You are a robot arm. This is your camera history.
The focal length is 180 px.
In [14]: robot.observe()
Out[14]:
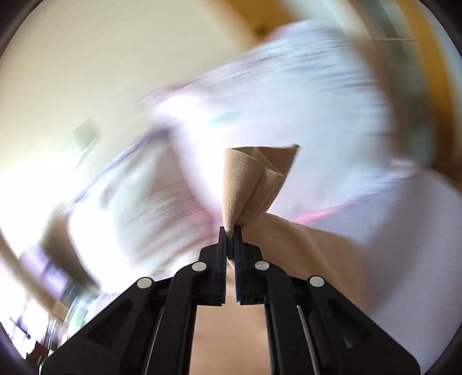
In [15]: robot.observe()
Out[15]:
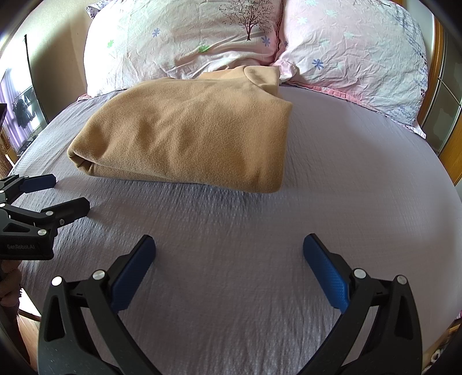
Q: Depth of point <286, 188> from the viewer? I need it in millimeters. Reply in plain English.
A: It's 155mm away.
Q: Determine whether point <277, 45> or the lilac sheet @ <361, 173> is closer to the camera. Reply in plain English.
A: That would be the lilac sheet @ <361, 173>.
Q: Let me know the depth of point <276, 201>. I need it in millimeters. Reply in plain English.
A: I'd estimate 147mm.
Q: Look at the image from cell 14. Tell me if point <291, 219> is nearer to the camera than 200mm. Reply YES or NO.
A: NO
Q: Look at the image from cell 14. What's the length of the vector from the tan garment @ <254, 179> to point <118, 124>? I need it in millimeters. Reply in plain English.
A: Best guess: 459mm.
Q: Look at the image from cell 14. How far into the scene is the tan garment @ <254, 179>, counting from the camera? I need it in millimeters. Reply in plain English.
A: The tan garment @ <254, 179> sits about 115mm away.
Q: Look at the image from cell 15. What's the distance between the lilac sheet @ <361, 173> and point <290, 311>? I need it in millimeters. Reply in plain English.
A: Somewhere around 173mm.
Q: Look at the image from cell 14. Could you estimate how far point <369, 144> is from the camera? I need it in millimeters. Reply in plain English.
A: I'd estimate 208mm.
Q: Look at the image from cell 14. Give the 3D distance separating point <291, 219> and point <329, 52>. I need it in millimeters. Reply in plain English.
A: Roughly 308mm in a straight line.
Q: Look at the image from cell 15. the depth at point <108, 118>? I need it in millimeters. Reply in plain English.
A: Close to 130mm.
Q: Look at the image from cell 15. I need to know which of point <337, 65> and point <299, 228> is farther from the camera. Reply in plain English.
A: point <337, 65>
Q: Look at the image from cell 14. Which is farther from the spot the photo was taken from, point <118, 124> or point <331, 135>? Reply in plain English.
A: point <118, 124>
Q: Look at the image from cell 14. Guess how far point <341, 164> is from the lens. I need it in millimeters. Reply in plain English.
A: The camera is 244mm from point <341, 164>.
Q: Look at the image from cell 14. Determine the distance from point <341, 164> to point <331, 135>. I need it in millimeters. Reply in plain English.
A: ~58mm
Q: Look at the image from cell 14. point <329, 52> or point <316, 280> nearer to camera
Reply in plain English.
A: I'd say point <316, 280>.
